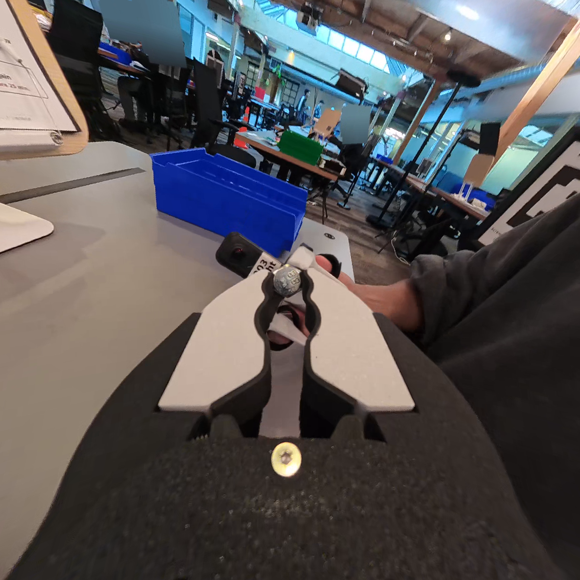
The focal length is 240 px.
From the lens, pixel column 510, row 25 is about 112.6 inches away.
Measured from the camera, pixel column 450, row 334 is 15.0 inches away.
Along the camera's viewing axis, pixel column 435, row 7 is 114.4 inches out.
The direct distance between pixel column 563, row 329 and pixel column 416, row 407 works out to 12.1 inches.
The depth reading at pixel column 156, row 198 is 18.8 inches.
